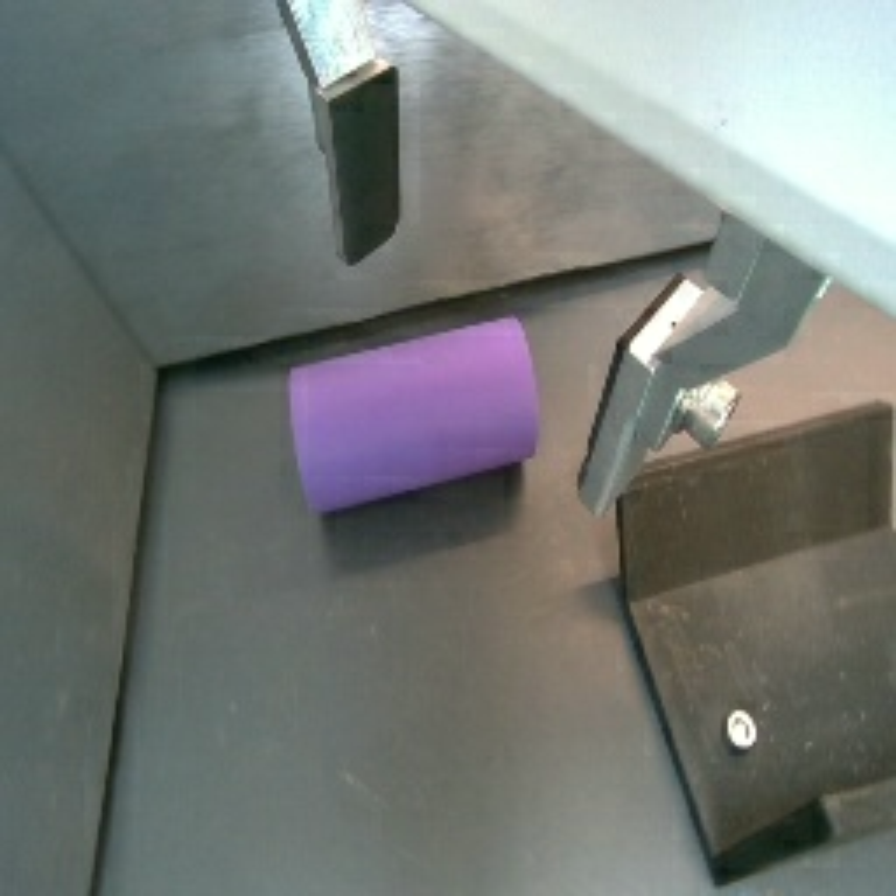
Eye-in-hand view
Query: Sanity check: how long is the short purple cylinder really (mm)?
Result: approx. 98 mm
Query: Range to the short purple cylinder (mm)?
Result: approx. 223 mm
